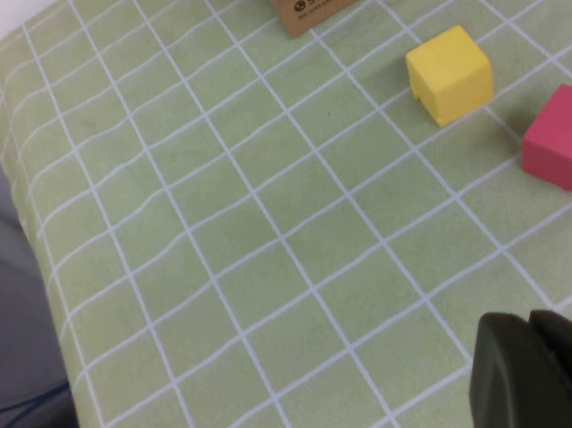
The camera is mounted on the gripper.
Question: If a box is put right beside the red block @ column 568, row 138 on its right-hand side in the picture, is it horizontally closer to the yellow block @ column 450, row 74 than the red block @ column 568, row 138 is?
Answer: no

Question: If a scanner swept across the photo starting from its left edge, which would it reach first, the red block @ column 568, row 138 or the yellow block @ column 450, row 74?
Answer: the yellow block

